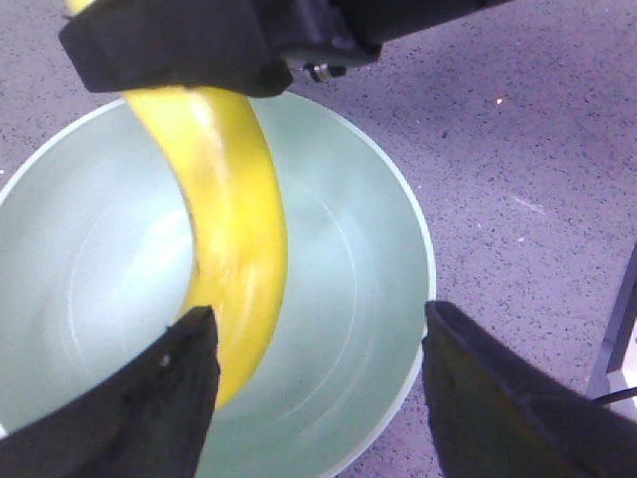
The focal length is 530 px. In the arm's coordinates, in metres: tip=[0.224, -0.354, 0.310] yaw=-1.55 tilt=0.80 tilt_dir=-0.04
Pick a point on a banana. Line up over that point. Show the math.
Banana: at (235, 227)
Spot straight below the gripper: (287, 421)
Offset right in the picture ≈ -0.025 m
Offset up in the picture ≈ 0.053 m
Picture right, in the arm's axes = (cos(yaw), sin(yaw)) = (cos(-1.55), sin(-1.55)) = (0.021, -1.000)
Picture up, in the arm's axes = (-sin(yaw), cos(yaw)) = (1.000, 0.021)
Move = offset right × picture right + offset up × picture up = -0.025 × (0.021, -1.000) + 0.053 × (1.000, 0.021) = (0.052, 0.026) m
New position = tip + move = (0.224, -0.354) + (0.052, 0.026) = (0.276, -0.328) m
Length of the move = √(0.052² + 0.026²) = 0.058 m
Lined up before moving (within 0.02 m)? 0.058 ≥ 0.02, so no
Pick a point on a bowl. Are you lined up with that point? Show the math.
Bowl: at (342, 303)
Spot straight below the gripper: (287, 421)
Offset right in the picture ≈ 0.027 m
Offset up in the picture ≈ 0.062 m
Picture right, in the arm's axes = (cos(yaw), sin(yaw)) = (cos(-1.55), sin(-1.55)) = (0.021, -1.000)
Picture up, in the arm's axes = (-sin(yaw), cos(yaw)) = (1.000, 0.021)
Move = offset right × picture right + offset up × picture up = 0.027 × (0.021, -1.000) + 0.062 × (1.000, 0.021) = (0.063, -0.026) m
New position = tip + move = (0.224, -0.354) + (0.063, -0.026) = (0.287, -0.380) m
Length of the move = √(0.063² + (-0.026)²) = 0.068 m
Lined up (within 0.02 m)? 0.068 ≥ 0.02, so no
